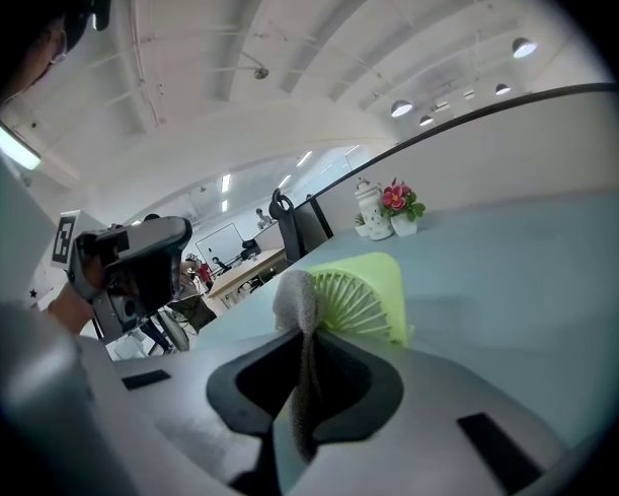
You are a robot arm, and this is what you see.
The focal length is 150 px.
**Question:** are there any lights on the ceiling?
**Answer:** Yes, several.

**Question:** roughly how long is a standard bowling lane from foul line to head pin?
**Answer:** It's about 18.3 metres, or 60 feet.

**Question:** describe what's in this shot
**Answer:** A dark gripper holds a soft grey cloth in front of a lime-green slotted plastic item on a pale table, with potted flowers, a white jar and a busy white-ceilinged workspace behind.

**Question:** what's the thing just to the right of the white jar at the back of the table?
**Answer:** It's a small white pot with reddish-pink flowers and green leaves.

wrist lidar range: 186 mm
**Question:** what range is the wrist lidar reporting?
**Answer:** The wrist lidar reports 186 mm.

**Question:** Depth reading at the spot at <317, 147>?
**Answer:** About 300.2cm.

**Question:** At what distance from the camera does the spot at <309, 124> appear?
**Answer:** 288.9cm, roughly.

